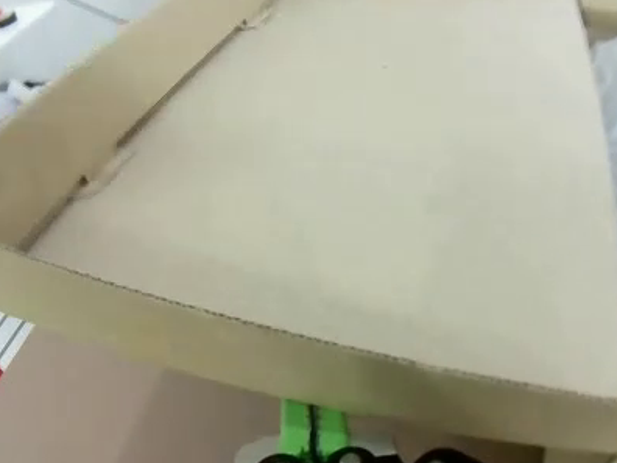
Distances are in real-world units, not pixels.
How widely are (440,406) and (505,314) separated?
1.73 inches

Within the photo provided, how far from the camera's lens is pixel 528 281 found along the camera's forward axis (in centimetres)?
15.0

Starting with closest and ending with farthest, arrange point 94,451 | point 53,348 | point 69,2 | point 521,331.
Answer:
point 521,331 < point 94,451 < point 53,348 < point 69,2

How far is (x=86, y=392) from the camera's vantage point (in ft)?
1.039

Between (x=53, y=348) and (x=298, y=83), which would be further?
(x=53, y=348)

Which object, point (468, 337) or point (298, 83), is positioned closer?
point (468, 337)

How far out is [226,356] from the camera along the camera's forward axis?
122 millimetres

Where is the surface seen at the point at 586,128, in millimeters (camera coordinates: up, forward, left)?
(39, 198, -107)

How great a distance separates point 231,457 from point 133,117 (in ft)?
0.567

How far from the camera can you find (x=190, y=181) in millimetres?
203

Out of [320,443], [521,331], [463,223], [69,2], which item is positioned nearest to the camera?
[320,443]

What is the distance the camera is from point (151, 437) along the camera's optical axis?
0.949ft

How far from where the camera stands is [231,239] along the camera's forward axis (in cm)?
17.8

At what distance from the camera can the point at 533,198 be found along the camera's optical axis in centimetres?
17.4

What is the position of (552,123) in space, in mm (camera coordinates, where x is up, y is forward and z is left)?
(41, 203, -94)

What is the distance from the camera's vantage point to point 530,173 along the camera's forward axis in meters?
0.184

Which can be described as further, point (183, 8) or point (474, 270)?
point (183, 8)

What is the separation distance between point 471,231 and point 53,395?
0.895 feet

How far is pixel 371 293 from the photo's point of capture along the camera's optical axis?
0.156 metres

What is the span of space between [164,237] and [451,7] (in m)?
0.216

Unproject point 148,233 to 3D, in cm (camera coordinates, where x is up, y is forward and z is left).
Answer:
(-0.1, 18.4, 5.3)

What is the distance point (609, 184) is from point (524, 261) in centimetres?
5.0

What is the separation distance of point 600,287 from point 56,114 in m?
0.188
